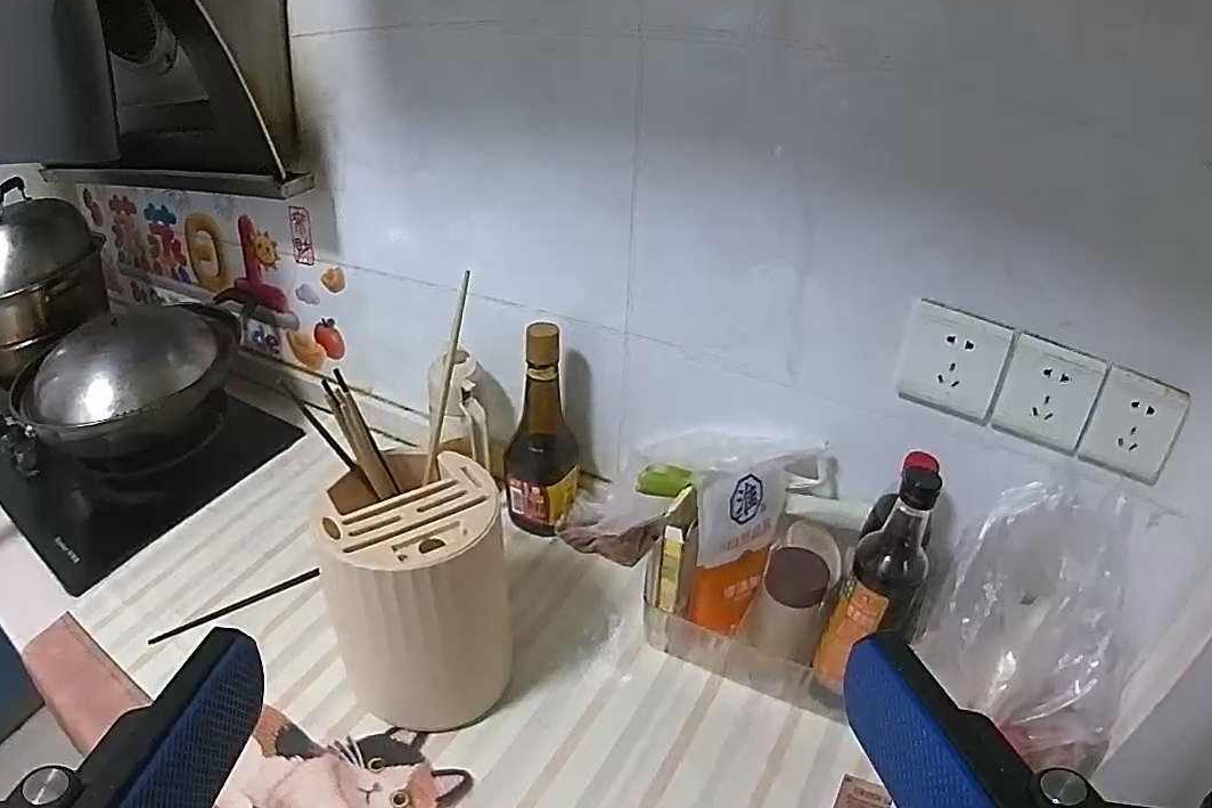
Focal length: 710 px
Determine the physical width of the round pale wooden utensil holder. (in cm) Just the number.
13.9
